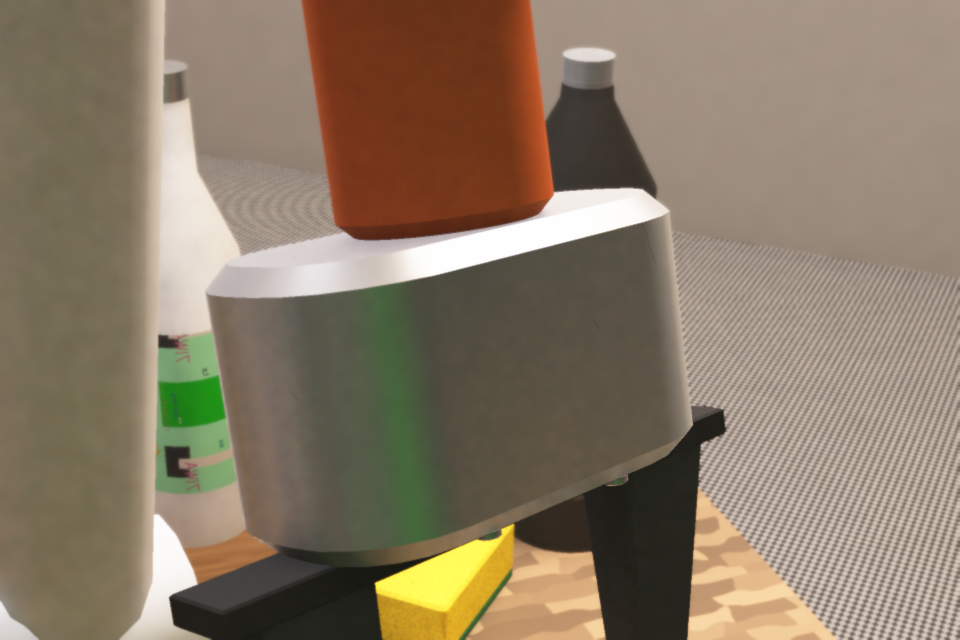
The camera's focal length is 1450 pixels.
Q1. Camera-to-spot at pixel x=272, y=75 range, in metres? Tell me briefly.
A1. Maybe 3.55 meters.

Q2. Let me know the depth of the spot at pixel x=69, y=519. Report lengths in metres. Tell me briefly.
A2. Around 0.51 meters.

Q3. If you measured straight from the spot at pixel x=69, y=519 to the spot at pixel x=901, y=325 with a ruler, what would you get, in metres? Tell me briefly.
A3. Roughly 2.54 meters in a straight line.

